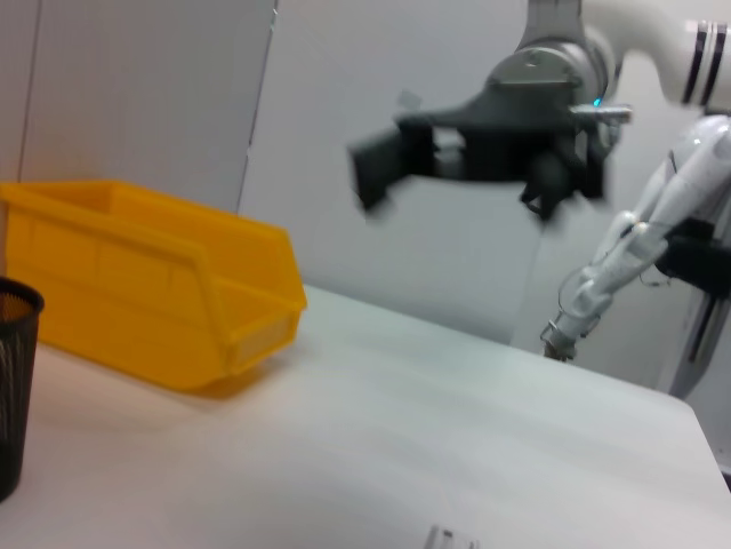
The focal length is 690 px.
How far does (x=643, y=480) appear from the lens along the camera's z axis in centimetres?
56.5

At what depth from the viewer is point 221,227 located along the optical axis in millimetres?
619

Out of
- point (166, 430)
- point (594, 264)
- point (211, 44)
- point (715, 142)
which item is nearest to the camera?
point (166, 430)

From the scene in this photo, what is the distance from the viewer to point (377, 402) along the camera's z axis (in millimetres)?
593

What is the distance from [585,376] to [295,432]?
0.415 m

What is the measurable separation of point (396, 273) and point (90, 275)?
45.9 centimetres

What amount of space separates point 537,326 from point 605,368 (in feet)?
0.905

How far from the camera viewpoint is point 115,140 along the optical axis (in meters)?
0.658

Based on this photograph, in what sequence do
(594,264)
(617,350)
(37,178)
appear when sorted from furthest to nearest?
1. (617,350)
2. (594,264)
3. (37,178)

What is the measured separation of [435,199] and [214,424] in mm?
480

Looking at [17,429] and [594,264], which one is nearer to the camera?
[17,429]

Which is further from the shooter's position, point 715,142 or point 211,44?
point 715,142

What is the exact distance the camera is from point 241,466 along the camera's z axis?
0.448 m

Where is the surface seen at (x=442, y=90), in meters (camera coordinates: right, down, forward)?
(0.103, -0.229, 0.854)

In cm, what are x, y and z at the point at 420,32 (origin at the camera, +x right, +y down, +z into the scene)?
(7.6, -29.8, 85.0)

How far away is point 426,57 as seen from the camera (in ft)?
2.798

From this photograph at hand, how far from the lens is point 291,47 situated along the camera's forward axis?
896mm

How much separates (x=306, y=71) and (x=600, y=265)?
52.04 inches

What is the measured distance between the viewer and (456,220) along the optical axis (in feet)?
2.875

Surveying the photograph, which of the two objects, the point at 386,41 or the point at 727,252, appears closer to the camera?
the point at 386,41

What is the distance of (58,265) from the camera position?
531 millimetres

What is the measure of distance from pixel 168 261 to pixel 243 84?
0.439 metres

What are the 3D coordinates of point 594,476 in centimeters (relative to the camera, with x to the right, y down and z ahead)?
(18.5, 15.6, 55.1)
